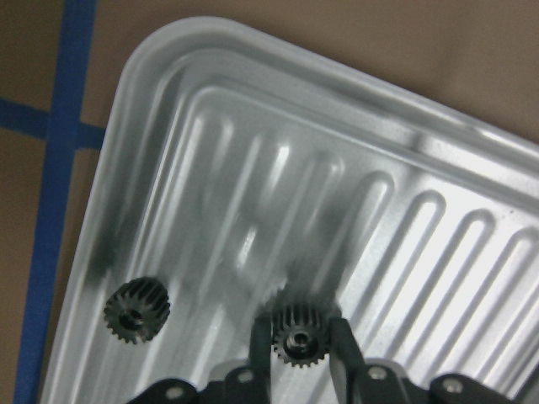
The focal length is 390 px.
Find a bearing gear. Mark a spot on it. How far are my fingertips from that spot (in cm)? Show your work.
Where the fingertips would meet: at (300, 342), depth ≈ 16.0 cm
Bearing gear: at (137, 310), depth ≈ 13.9 cm
Ahead = object depth − fingertip depth = 13.9 − 16.0 = -2.1 cm
Right of the fingertips ≈ -5.9 cm
Down from the fingertips ≈ -1.9 cm
Straight-line distance = √(ahead² + right² + down²) = √((-2.1)² + (-5.9)² + (-1.9)²) = 6.5 cm
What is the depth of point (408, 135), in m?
0.134
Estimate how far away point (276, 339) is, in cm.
14.2
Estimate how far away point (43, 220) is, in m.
0.146
